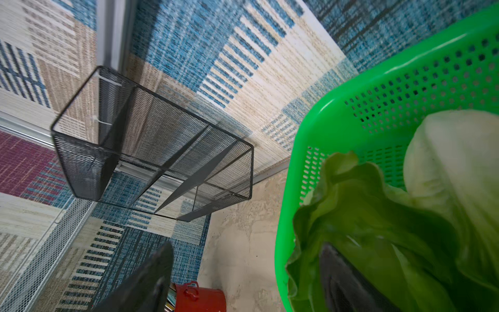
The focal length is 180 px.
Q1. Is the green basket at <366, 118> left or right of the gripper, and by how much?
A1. About 6.6 in right.

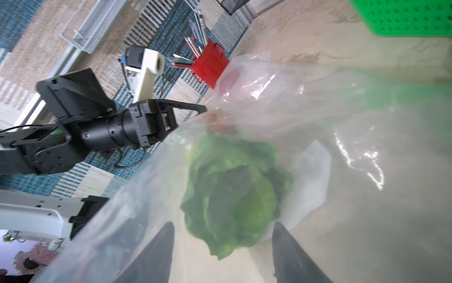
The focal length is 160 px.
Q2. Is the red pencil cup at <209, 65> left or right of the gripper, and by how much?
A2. About 1.6 in left.

